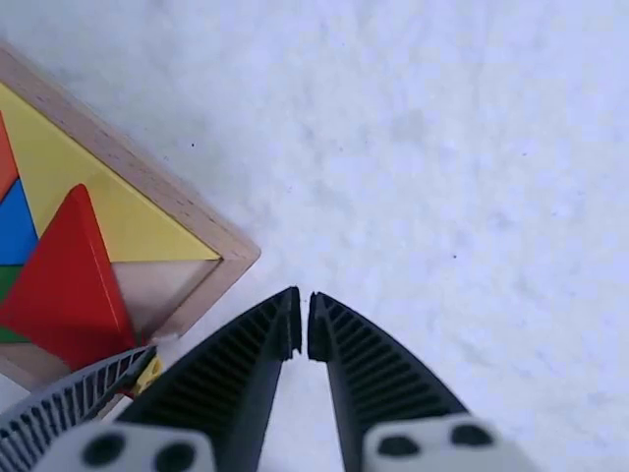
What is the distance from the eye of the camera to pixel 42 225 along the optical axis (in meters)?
0.162

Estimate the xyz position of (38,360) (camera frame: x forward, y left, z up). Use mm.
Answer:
(187, 121, -52)

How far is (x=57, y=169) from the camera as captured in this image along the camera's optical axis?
0.154m

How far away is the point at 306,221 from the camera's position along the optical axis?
16.9cm

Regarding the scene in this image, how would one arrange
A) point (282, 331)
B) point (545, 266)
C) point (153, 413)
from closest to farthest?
point (153, 413)
point (282, 331)
point (545, 266)

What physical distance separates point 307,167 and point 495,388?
12.9cm

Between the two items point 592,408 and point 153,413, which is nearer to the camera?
point 153,413

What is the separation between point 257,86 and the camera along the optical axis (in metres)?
0.150

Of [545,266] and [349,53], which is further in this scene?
[545,266]

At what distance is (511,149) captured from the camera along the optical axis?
15.5 centimetres

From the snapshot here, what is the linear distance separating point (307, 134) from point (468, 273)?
0.083 meters

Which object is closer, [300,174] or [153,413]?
[153,413]

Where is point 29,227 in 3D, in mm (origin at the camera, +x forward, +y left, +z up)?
(163, 109, 3)

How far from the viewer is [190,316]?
7.03 inches

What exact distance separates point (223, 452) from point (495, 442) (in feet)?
0.155

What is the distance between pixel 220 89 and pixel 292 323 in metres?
0.083

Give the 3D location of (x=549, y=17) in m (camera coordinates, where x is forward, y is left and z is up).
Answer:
(0.138, -0.070, 0.068)

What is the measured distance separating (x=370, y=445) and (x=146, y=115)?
13.1cm

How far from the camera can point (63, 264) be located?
0.161 meters

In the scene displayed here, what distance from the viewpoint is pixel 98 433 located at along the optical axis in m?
0.077

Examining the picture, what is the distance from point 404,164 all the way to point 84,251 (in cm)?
11.9

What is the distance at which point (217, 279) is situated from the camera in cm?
17.1

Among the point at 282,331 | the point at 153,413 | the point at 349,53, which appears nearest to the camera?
the point at 153,413
